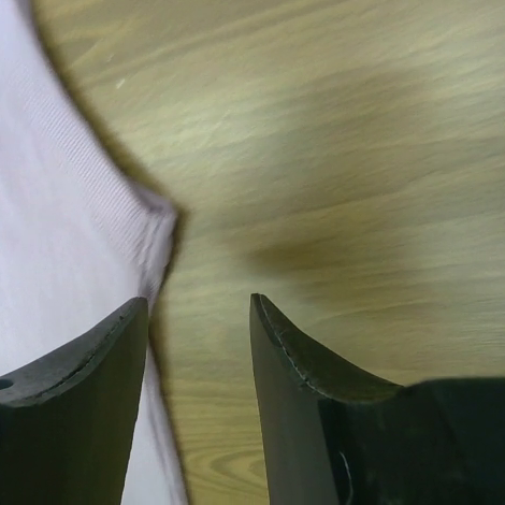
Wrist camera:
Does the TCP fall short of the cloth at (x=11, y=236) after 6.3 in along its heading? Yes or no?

No

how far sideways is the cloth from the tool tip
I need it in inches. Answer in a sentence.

Measured sideways from the fingers, the position of the cloth is 3.9 in left.

